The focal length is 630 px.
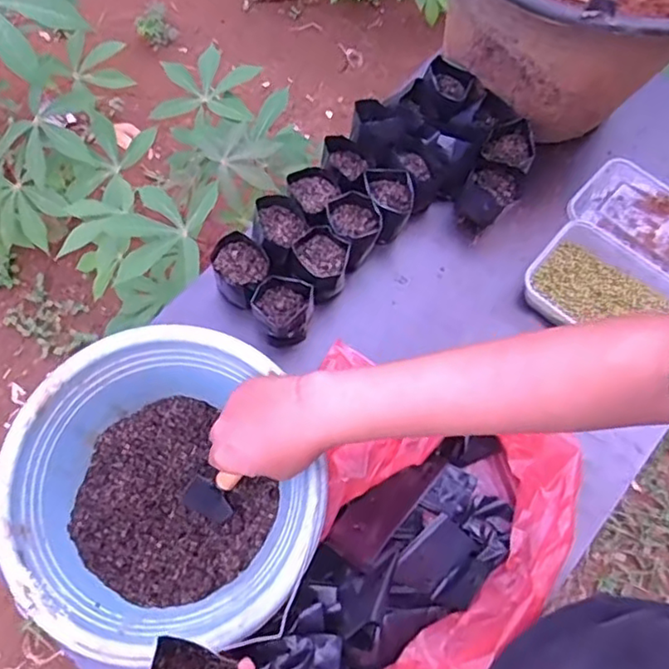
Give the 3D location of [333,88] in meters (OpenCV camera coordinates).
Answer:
(-0.004, -0.674, 1.699)

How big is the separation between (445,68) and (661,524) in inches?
43.81

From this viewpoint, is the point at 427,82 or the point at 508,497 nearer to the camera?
the point at 508,497

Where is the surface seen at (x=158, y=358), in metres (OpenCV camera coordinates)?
(-0.154, 0.021, 0.543)

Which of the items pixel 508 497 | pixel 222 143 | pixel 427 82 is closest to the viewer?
pixel 508 497

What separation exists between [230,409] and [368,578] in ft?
0.660

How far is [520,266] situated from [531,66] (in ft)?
0.724

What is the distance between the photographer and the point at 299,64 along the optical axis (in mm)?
1725

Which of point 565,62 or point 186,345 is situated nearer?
point 186,345

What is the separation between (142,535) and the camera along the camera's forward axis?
1.856 feet

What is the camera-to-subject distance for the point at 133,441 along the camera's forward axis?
59.5 cm

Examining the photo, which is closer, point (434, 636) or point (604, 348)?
point (604, 348)

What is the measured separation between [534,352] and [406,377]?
83 mm

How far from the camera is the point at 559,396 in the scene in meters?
0.406

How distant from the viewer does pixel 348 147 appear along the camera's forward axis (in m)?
0.724

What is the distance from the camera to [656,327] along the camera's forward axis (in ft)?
1.310

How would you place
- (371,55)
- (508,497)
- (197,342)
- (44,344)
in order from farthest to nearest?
1. (371,55)
2. (44,344)
3. (508,497)
4. (197,342)

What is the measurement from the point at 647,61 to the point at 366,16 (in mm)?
1288

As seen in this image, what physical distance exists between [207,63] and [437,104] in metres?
0.569

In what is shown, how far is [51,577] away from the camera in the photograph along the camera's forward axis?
1.570 ft

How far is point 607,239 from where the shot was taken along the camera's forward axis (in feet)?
2.436

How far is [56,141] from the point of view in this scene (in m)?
1.063

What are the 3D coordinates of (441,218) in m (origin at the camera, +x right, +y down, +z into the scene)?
(0.131, -0.144, 0.784)
